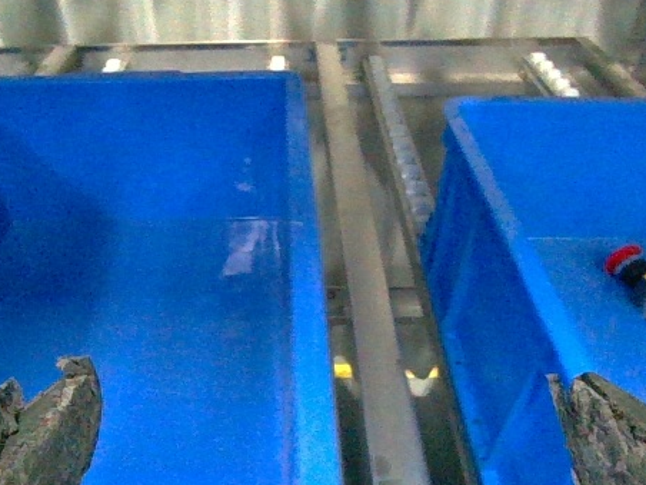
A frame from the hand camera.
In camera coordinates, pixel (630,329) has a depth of 55.8 centimetres.
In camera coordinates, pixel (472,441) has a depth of 42.7 centimetres.
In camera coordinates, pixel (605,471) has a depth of 8.9 centimetres.
